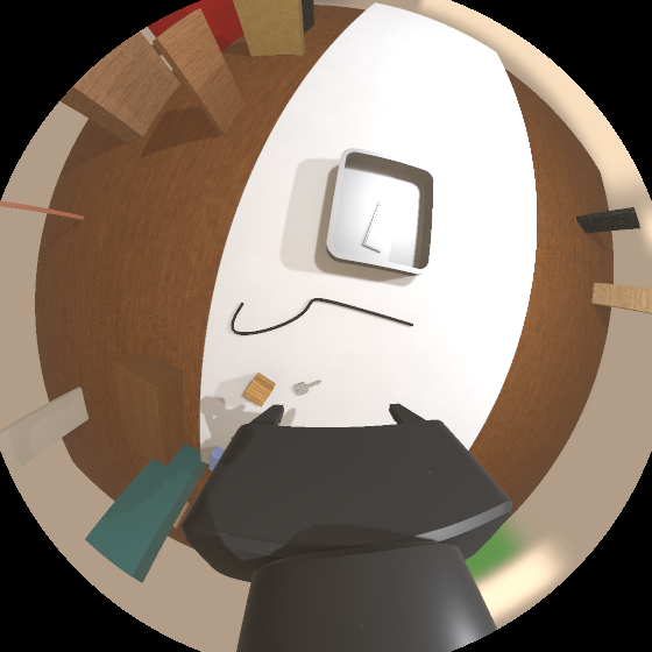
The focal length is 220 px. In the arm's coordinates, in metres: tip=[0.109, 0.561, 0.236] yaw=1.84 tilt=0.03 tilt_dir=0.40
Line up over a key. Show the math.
Key: at (304, 387)
Going straight down, the gripper lands at: (329, 344)
Offset right in the image ≈ -0.038 m
Offset up in the image ≈ -0.070 m
Image right, in the arm's axes = (cos(yaw), sin(yaw)) = (cos(1.84), sin(1.84)) = (-0.266, 0.964)
Image up, in the arm's axes = (-sin(yaw), cos(yaw)) = (-0.964, -0.266)
Move = offset right × image right + offset up × image up = -0.038 × (-0.266, 0.964) + (-0.070) × (-0.964, -0.266) = (0.078, -0.018) m
Target = tip + move = (0.109, 0.561) + (0.078, -0.018) = (0.187, 0.543) m
Length of the move = √(0.078² + (-0.018)²) = 0.080 m
Lined up already (within 0.02 m)? 0.080 ≥ 0.02, so no
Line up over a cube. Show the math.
Cube: at (260, 389)
Going straight down, the gripper lands at: (329, 344)
Offset right in the image ≈ -0.101 m
Offset up in the image ≈ -0.062 m
Image right, in the arm's axes = (cos(yaw), sin(yaw)) = (cos(1.84), sin(1.84)) = (-0.266, 0.964)
Image up, in the arm's axes = (-sin(yaw), cos(yaw)) = (-0.964, -0.266)
Move = offset right × image right + offset up × image up = -0.101 × (-0.266, 0.964) + (-0.062) × (-0.964, -0.266) = (0.087, -0.081) m
Target = tip + move = (0.109, 0.561) + (0.087, -0.081) = (0.196, 0.480) m
Length of the move = √(0.087² + (-0.081)²) = 0.119 m
Lined up already (within 0.02 m)? 0.119 ≥ 0.02, so no
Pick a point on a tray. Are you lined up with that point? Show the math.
Tray: at (394, 219)
Going straight down, the gripper lands at: (329, 344)
Offset right in the image ≈ 0.096 m
Offset up in the image ≈ 0.192 m
Image right, in the arm's axes = (cos(yaw), sin(yaw)) = (cos(1.84), sin(1.84)) = (-0.266, 0.964)
Image up, in the arm's axes = (-sin(yaw), cos(yaw)) = (-0.964, -0.266)
Move = offset right × image right + offset up × image up = 0.096 × (-0.266, 0.964) + 0.192 × (-0.964, -0.266) = (-0.211, 0.041) m
Target = tip + move = (0.109, 0.561) + (-0.211, 0.041) = (-0.102, 0.602) m
Length of the move = √((-0.211)² + 0.041²) = 0.215 m
Lined up (within 0.02 m)? 0.215 ≥ 0.02, so no
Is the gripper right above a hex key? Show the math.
Hex key: at (370, 228)
Going straight down, the gripper lands at: (329, 344)
Offset right in the image ≈ 0.058 m
Offset up in the image ≈ 0.173 m
Image right, in the arm's axes = (cos(yaw), sin(yaw)) = (cos(1.84), sin(1.84)) = (-0.266, 0.964)
Image up, in the arm's axes = (-sin(yaw), cos(yaw)) = (-0.964, -0.266)
Move = offset right × image right + offset up × image up = 0.058 × (-0.266, 0.964) + 0.173 × (-0.964, -0.266) = (-0.182, 0.010) m
Target = tip + move = (0.109, 0.561) + (-0.182, 0.010) = (-0.073, 0.571) m
Length of the move = √((-0.182)² + 0.010²) = 0.182 m
Lined up (within 0.02 m)? 0.182 ≥ 0.02, so no
